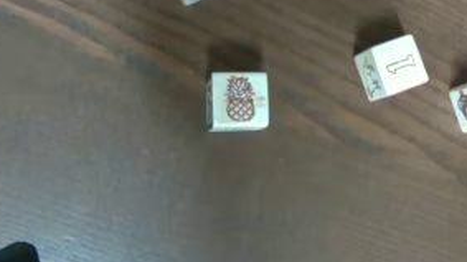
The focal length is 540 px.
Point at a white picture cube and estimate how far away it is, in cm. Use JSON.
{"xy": [388, 63], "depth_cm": 31.4}
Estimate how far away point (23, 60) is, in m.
0.289
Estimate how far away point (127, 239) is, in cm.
29.0
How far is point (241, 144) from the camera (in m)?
0.314
